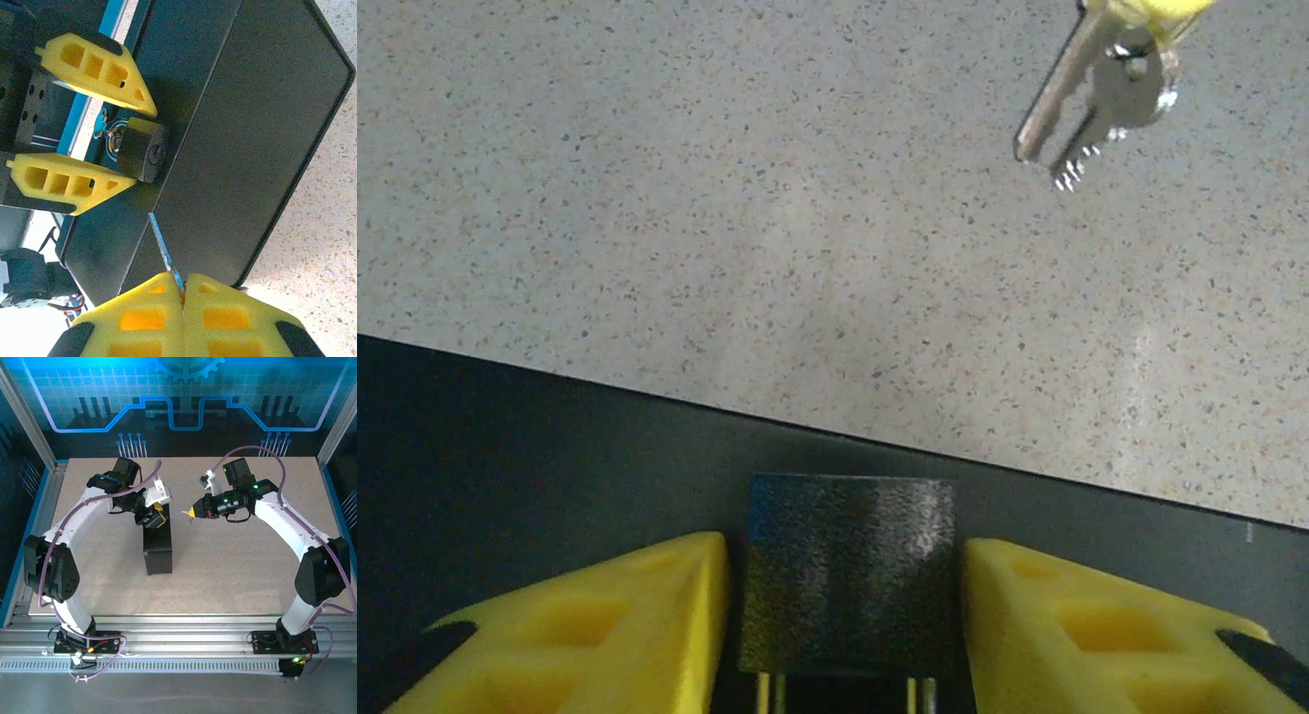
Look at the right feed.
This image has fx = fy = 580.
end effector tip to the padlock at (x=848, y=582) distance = 1.0 centimeters
